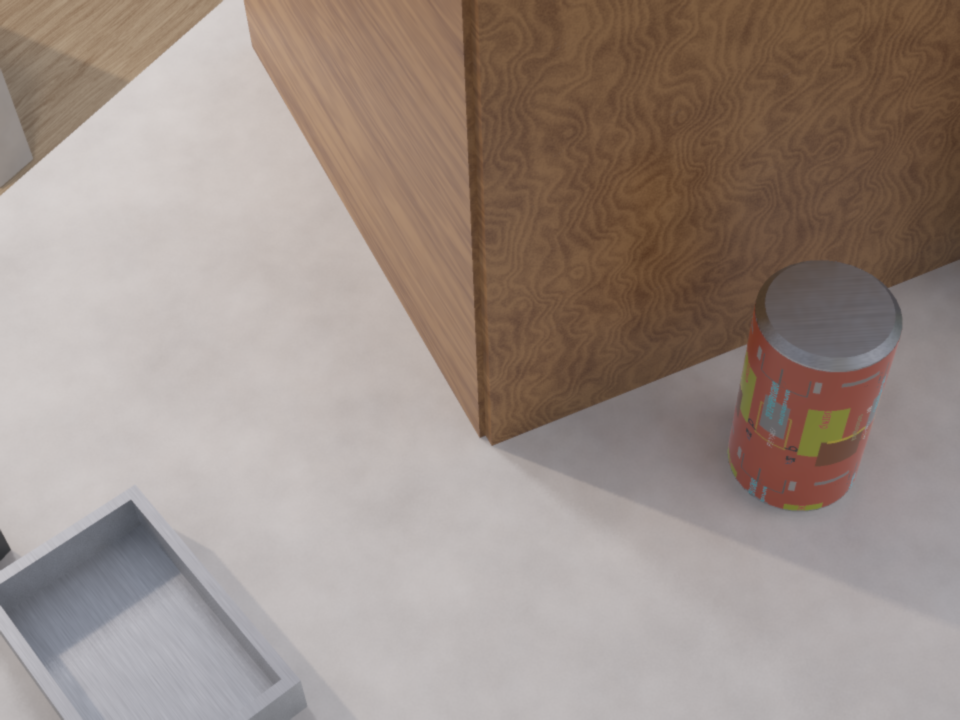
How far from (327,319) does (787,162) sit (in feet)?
0.90

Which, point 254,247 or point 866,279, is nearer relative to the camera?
point 866,279

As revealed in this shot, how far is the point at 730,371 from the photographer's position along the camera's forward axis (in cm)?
78.2

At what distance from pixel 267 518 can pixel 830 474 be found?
281 mm

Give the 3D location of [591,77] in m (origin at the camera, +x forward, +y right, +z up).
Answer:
(0.588, 0.046, 0.116)

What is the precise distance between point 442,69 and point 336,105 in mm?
213

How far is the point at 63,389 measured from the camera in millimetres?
785

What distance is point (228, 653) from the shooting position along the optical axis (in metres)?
0.68

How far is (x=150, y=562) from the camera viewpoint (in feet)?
2.33

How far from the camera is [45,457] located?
0.76 m

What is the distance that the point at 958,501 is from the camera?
0.73 metres

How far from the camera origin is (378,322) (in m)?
0.81

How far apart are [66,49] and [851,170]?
176.0 centimetres

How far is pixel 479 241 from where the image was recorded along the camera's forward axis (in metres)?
0.64

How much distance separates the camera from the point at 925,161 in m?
0.74

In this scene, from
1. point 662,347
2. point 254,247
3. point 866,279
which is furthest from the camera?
point 254,247

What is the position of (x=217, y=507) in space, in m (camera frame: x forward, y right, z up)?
(0.735, -0.134, -0.075)

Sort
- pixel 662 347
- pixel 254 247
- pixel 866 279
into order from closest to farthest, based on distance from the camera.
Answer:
pixel 866 279 < pixel 662 347 < pixel 254 247

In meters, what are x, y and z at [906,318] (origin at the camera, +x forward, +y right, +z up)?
(0.803, 0.238, 0.023)

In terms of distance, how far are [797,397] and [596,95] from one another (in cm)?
16.8

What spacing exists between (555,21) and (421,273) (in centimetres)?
21.8

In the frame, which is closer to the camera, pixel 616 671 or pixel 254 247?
pixel 616 671

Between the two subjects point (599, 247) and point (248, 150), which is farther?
point (248, 150)
